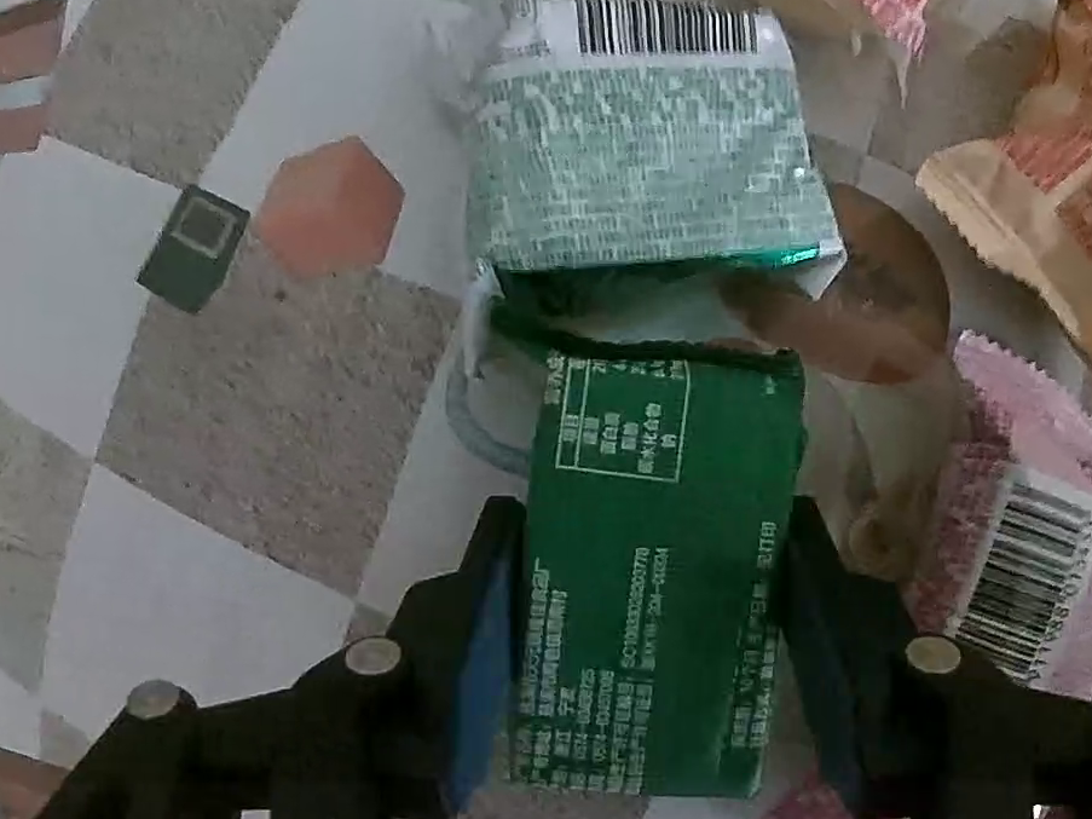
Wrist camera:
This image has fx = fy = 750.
Query: Hey, can you tell me if the dark green packet seen at (x=659, y=561) is wider than 0.055 m?
Result: No.
Query: In camera-relative terms, what left/right, up/down and forward/back movement carries the dark green packet seen at (x=659, y=561) to the position of the pale green packet seen at (x=647, y=150)?
Result: Left by 0.002 m / up by 0.062 m / forward by 0.017 m.
